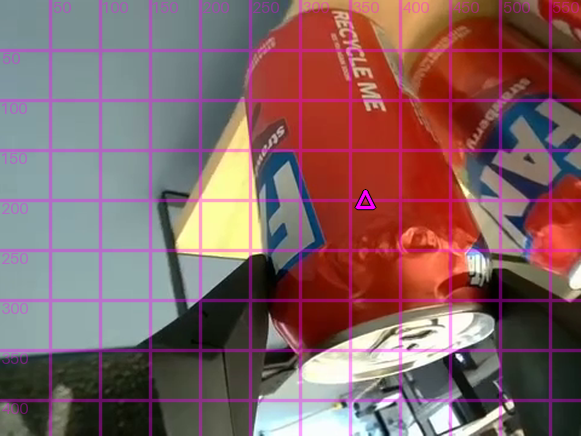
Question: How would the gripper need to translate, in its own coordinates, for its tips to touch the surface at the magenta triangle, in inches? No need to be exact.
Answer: left 0in, up 1in, back 0in

